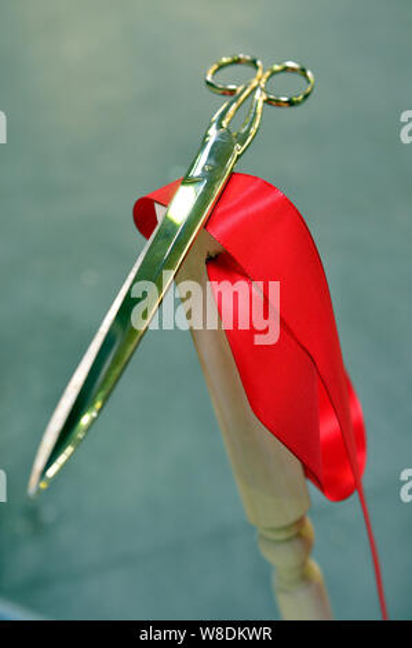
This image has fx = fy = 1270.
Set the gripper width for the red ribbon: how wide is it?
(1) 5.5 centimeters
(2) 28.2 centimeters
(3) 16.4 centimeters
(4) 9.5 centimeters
(1) 5.5 centimeters
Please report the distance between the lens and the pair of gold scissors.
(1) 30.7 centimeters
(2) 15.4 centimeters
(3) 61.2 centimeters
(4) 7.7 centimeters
(3) 61.2 centimeters
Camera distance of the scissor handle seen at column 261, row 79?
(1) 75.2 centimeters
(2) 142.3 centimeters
(1) 75.2 centimeters
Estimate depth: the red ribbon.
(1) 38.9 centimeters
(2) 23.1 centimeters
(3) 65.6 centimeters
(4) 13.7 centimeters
(3) 65.6 centimeters
